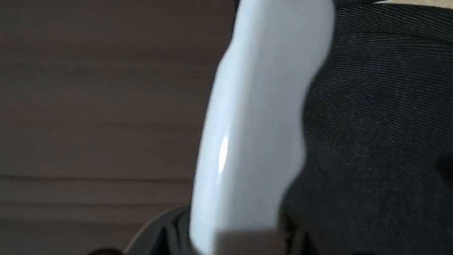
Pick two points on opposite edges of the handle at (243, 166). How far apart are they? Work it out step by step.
Actual size ~ 2.6 cm
Endpoints: (198, 157), (294, 178)
Apparent size = sqrt((294 - 198)**2 + (178 - 157)**2) = 98 px
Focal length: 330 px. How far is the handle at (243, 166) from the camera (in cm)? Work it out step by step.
Depth = focal length * actual size / apparent size = 330 * 2.6 / 98 = 8.8 cm
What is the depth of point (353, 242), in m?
0.195
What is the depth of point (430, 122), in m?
0.144
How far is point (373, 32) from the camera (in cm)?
17.8
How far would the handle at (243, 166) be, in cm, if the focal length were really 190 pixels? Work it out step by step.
Depth = focal length * actual size / apparent size = 190 * 2.6 / 98 = 5.0 cm
